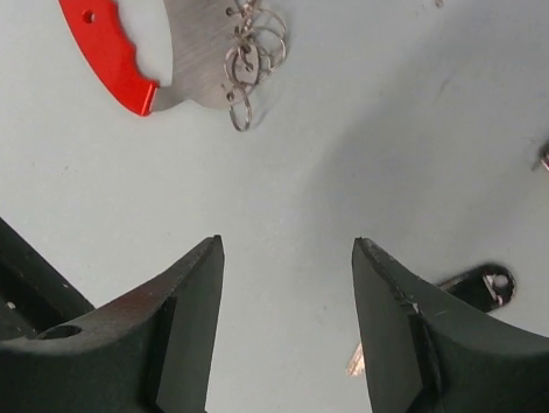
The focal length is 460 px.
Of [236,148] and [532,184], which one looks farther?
[236,148]

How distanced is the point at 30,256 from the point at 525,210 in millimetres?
283

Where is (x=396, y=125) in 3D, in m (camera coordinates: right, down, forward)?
(0.058, -0.038, 0.213)

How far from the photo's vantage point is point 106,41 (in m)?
0.242

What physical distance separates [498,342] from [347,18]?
18.1 cm

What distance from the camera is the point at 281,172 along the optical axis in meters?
0.232

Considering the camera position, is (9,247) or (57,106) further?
(9,247)

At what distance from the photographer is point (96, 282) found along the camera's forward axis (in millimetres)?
276

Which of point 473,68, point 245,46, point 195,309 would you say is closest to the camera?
point 195,309

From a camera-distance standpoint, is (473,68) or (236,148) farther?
(236,148)

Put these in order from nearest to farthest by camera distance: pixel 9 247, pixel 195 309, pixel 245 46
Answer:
pixel 195 309, pixel 245 46, pixel 9 247

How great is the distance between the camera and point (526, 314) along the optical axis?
0.212 m

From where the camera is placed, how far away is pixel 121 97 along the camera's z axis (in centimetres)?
24.5

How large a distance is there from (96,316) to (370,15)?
0.591ft

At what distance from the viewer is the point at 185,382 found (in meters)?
0.099

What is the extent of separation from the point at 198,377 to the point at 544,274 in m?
0.172

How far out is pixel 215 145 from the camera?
0.240 m

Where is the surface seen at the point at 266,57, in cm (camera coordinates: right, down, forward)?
(-0.4, -7.4, 22.4)

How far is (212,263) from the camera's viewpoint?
0.428 ft

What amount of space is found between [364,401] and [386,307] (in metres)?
0.169

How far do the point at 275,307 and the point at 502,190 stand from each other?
0.128m

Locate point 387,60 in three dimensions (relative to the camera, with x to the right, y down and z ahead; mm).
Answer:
(53, -68, 209)

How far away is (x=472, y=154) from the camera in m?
0.206
